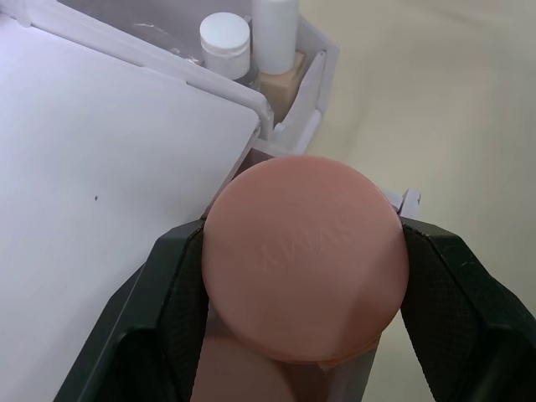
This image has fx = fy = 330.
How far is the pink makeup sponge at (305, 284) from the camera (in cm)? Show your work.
Actual span ≈ 5.1 cm
Endpoints: (305, 156), (305, 362)
Span in pixels = 362 - 156 = 206 px
Distance from the camera = focal length × actual span / span in pixels = 330 × 5.1 / 206 = 8.2 cm
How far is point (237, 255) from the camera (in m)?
0.08
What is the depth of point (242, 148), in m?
0.12
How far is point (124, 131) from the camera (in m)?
0.12
